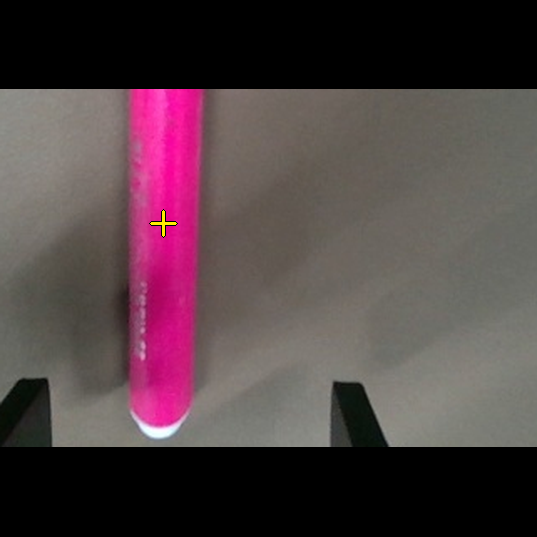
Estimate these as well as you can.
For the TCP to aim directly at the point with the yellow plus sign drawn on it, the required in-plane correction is 0.5 cm left and 5.2 cm up.
